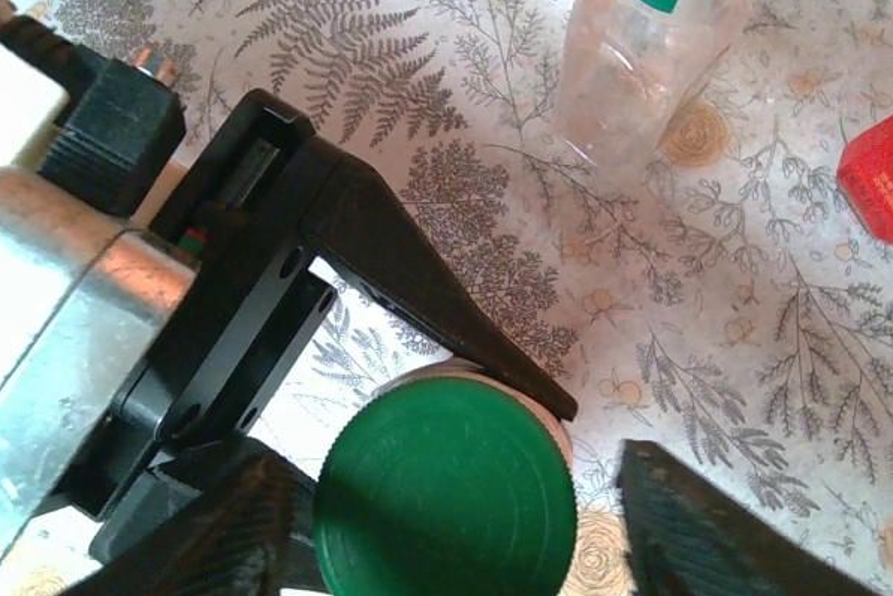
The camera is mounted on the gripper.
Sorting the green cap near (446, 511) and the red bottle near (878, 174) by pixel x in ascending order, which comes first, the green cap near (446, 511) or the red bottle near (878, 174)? The green cap.
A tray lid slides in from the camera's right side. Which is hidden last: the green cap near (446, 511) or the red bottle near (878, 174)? The green cap.
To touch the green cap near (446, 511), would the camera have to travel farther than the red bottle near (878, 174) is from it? No.
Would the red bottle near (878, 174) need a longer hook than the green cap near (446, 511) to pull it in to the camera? Yes.
